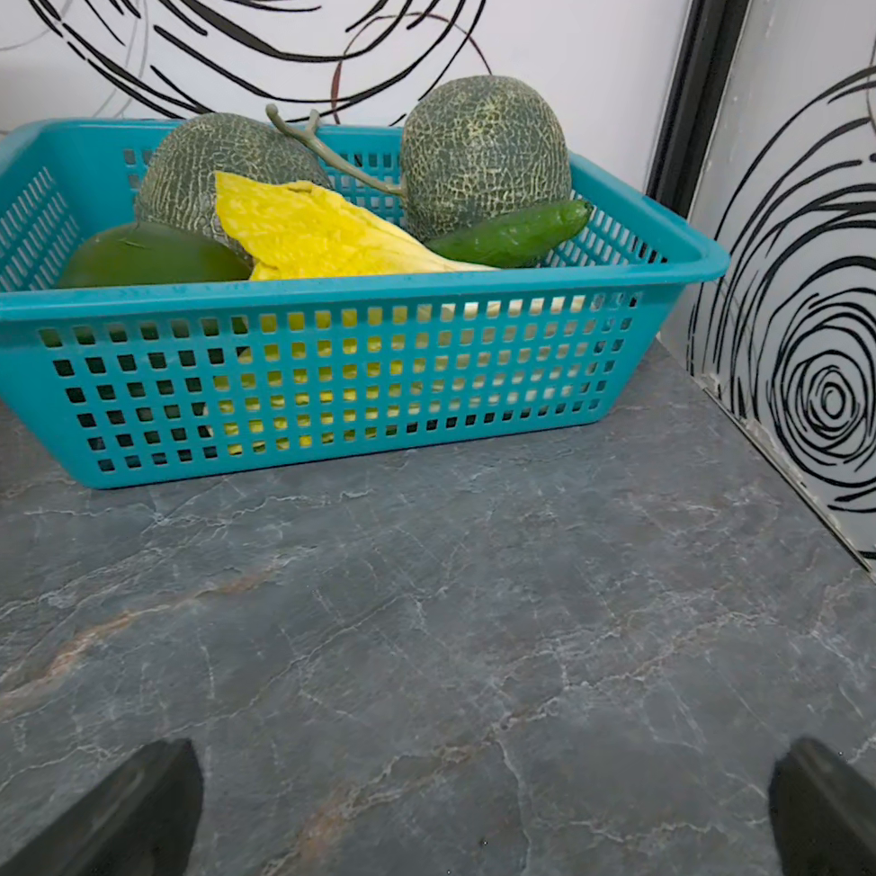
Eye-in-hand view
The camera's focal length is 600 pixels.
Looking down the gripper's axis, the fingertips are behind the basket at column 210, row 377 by 0.167 metres.
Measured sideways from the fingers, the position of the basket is 0.115 metres to the left.
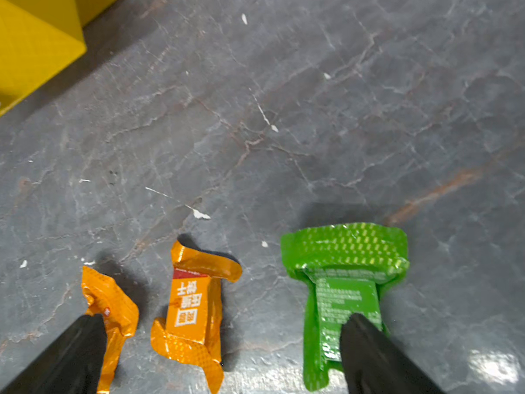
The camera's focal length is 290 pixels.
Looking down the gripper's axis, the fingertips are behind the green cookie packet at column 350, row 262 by 0.060 metres.
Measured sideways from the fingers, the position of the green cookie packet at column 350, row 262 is 0.071 metres to the right.
